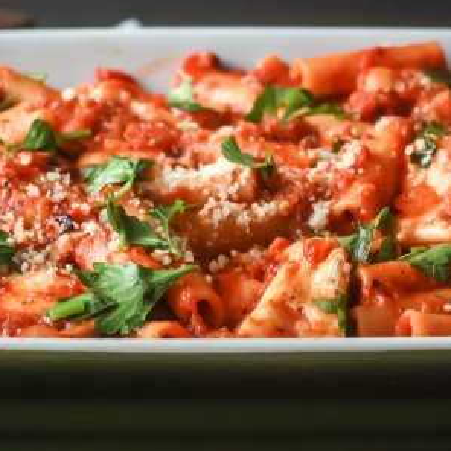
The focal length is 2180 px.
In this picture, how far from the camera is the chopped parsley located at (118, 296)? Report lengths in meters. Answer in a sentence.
The chopped parsley located at (118, 296) lies at roughly 0.63 m from the camera.

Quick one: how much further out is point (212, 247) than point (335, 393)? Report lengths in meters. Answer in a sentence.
The range offset of point (212, 247) beyond point (335, 393) is 0.10 m.

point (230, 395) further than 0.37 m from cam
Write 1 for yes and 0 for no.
1

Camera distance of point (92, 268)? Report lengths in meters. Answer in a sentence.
The range from the camera to point (92, 268) is 0.65 m.

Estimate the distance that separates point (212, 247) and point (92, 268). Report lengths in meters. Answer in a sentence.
The real-world distance between point (212, 247) and point (92, 268) is approximately 0.04 m.

